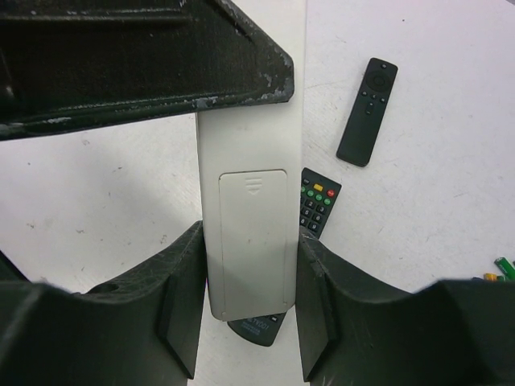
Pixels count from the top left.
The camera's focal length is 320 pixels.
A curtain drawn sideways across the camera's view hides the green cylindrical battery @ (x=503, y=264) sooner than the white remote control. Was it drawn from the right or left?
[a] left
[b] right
b

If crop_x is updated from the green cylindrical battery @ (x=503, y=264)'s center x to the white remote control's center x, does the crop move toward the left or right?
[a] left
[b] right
a

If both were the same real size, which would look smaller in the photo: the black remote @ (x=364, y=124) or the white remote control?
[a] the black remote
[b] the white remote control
a

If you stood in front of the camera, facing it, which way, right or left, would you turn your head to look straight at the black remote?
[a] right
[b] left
b

